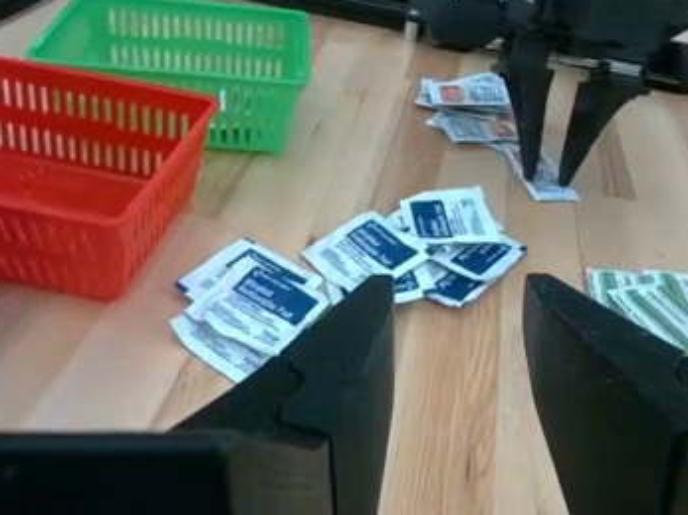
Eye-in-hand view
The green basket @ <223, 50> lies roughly 39.4 centimetres from the fingertips.
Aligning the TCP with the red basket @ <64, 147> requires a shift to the left.
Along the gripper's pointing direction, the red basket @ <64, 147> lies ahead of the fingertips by 24.5 centimetres.
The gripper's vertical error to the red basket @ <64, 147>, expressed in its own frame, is 4.0 centimetres down.
